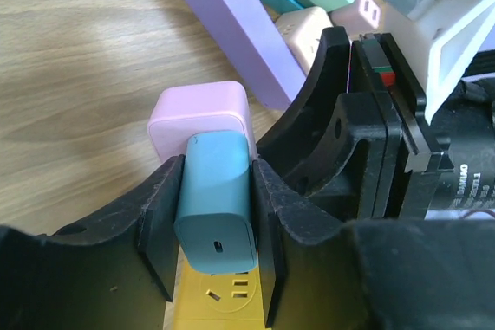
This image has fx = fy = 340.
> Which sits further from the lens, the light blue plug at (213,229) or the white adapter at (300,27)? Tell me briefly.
The white adapter, by depth.
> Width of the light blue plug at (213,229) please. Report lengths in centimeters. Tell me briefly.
Something like 2.4 cm.
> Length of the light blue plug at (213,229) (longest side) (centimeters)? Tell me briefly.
About 5.4 cm.
